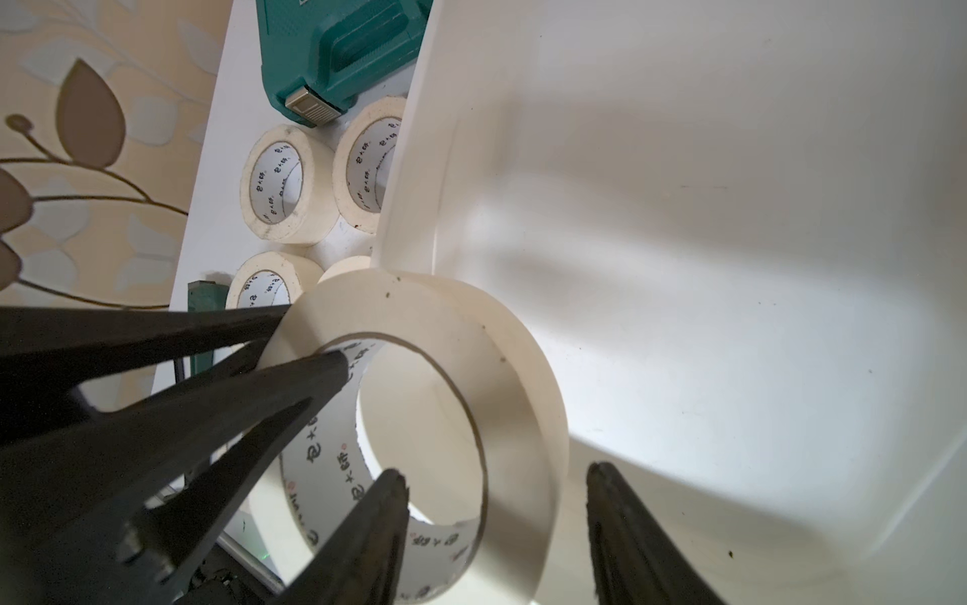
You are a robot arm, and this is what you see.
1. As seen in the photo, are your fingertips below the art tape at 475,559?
No
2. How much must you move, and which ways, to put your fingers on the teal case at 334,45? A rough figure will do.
Left by 15 cm; up by 14 cm; forward by 31 cm
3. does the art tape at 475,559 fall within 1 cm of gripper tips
No
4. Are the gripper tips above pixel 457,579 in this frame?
Yes
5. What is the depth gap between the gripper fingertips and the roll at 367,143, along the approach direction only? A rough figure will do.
27 cm
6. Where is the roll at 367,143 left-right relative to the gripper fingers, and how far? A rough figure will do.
Left by 11 cm
